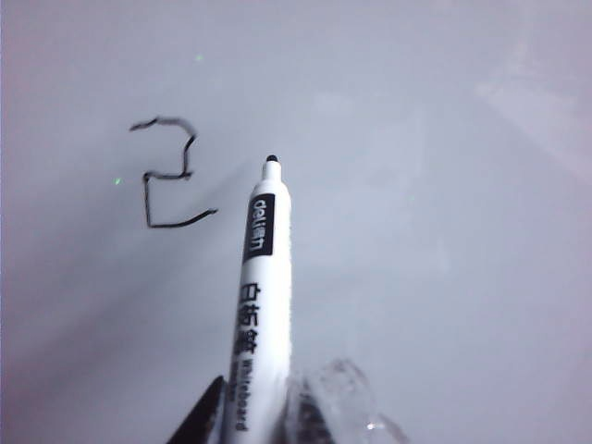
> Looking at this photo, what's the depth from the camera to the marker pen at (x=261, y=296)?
The range from the camera to the marker pen at (x=261, y=296) is 112 millimeters.
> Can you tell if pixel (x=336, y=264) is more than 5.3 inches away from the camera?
yes
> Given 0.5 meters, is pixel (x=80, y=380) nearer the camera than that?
yes
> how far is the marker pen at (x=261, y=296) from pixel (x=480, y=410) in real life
As the crow flies, pixel (x=480, y=410) to the marker pen at (x=261, y=296) is 247 millimeters.
